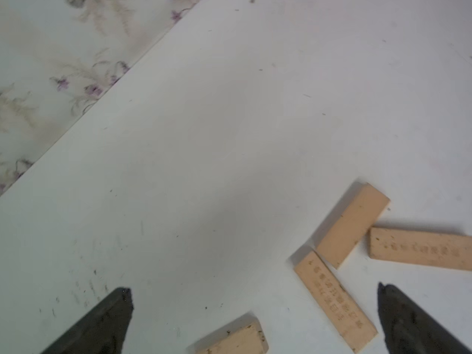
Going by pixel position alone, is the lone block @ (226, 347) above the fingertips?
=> No.
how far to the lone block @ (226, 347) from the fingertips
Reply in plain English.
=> Close to 17.4 cm.
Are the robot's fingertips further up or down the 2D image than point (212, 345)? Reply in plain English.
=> In the 2D image, the robot's fingertips appear further up.
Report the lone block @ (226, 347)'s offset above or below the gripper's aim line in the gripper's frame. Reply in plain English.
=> Move 15.8 cm down.
